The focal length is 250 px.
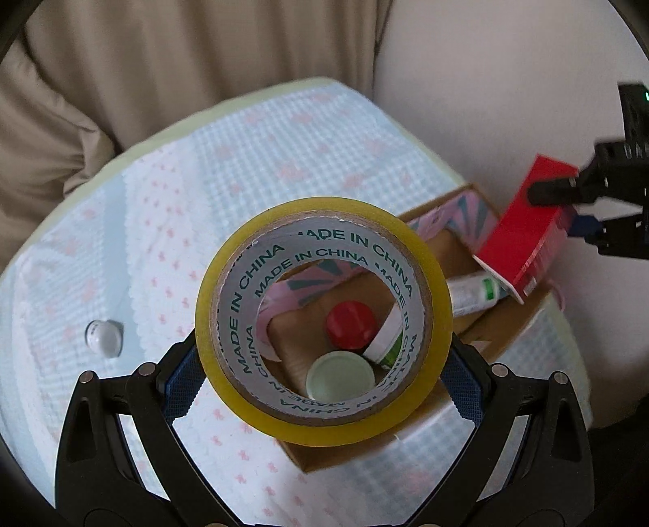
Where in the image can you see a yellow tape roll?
(323, 320)

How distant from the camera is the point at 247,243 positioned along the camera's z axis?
9.2 centimetres

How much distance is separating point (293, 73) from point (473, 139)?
1.889 feet

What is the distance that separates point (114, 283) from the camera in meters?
0.297

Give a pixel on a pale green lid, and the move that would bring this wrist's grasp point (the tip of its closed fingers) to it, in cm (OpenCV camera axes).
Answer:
(340, 376), offset (1.4, 8.1, 7.7)

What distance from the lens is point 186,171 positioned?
0.401 meters

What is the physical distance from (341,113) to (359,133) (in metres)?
0.082

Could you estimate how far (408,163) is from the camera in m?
0.391

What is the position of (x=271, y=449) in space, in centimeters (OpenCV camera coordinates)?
(-5.9, 22.2, 20.7)

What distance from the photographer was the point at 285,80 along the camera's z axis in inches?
26.08

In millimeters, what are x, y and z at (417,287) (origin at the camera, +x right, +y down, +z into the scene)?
(33, 13, 84)

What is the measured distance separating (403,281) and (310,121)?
0.455m

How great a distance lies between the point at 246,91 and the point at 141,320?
0.684 m

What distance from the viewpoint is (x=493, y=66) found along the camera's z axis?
12.73 inches

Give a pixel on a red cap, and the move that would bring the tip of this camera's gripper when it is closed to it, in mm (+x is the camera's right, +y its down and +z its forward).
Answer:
[351,326], offset (26, 40, 107)

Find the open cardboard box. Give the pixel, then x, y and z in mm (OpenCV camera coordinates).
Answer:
(503, 324), at (196, 83, 215)

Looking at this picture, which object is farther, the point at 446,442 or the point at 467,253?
the point at 467,253

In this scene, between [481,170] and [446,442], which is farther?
[481,170]

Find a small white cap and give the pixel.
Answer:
[104,337]

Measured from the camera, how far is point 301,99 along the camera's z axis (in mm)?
499

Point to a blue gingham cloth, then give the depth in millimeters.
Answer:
(283, 153), 409 millimeters

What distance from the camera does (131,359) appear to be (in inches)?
9.66

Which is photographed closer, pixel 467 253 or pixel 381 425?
pixel 381 425
